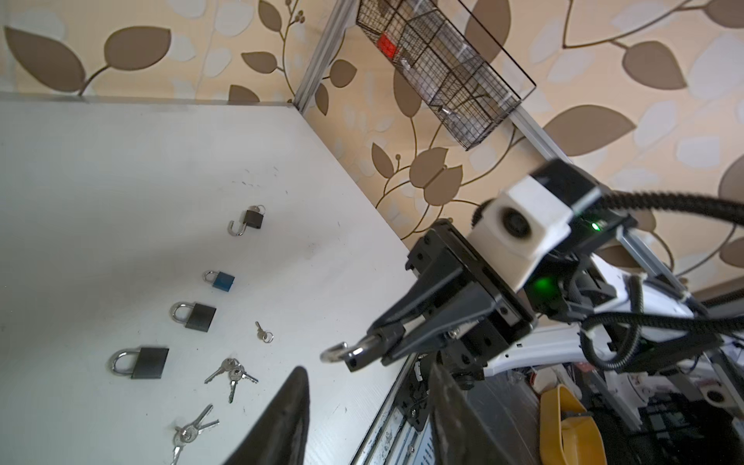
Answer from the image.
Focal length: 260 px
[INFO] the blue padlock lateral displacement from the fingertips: Left by 0.229 m.
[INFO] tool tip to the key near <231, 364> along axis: 0.189 m.
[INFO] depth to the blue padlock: 0.409 m.
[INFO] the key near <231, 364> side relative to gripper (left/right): Left.
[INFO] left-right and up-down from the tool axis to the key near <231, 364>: Left by 0.194 m, down by 0.231 m.
